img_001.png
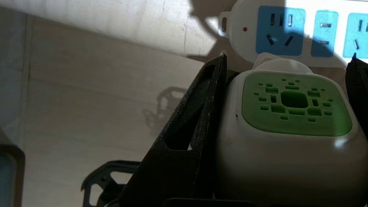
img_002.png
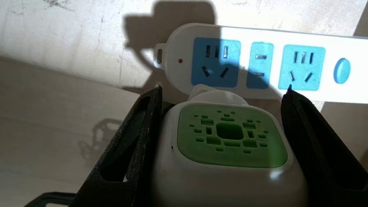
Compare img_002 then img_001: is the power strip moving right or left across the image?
right
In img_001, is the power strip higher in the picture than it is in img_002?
yes
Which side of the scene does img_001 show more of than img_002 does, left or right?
left
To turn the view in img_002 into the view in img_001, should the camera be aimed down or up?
down
